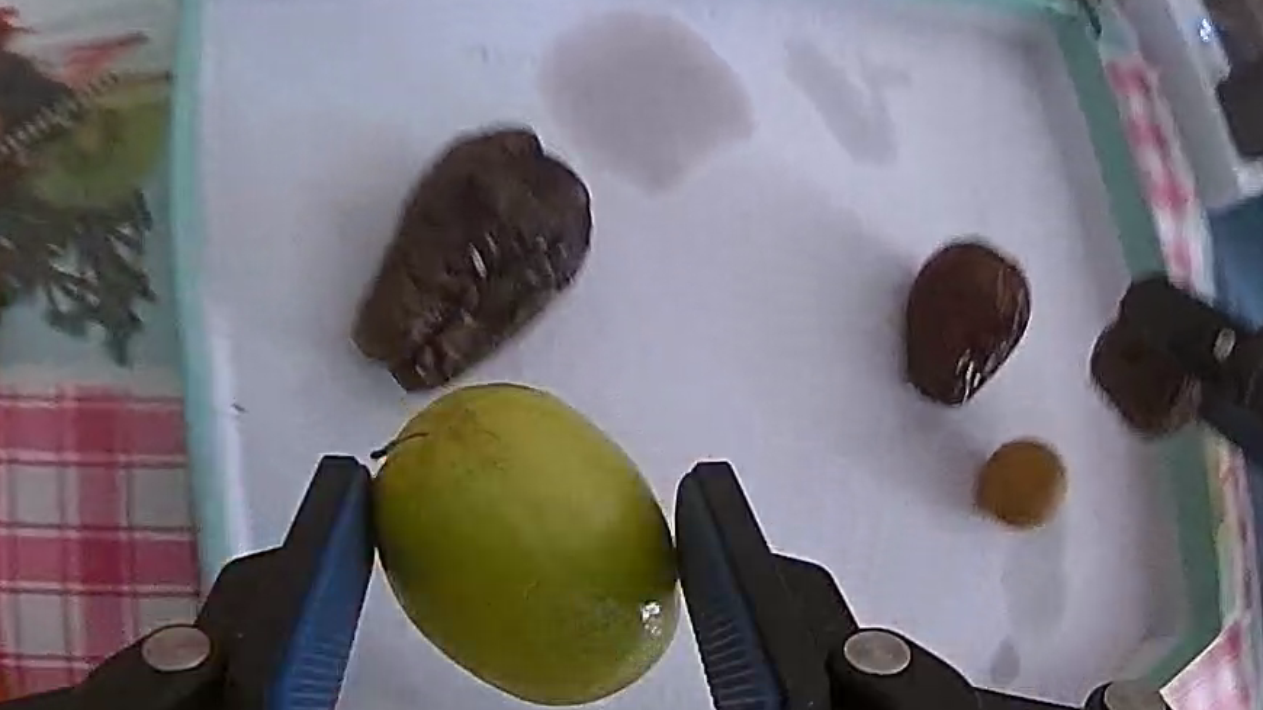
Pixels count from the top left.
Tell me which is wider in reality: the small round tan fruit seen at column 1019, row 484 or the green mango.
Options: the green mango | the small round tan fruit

the green mango

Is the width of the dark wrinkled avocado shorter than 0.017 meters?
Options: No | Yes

No

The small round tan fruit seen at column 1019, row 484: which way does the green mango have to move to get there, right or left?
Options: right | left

right

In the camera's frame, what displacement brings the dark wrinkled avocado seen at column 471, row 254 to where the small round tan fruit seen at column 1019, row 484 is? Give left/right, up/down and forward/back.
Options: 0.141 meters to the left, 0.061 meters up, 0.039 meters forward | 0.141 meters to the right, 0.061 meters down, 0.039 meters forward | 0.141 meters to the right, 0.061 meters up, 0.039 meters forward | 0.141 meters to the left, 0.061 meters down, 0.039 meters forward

0.141 meters to the right, 0.061 meters down, 0.039 meters forward

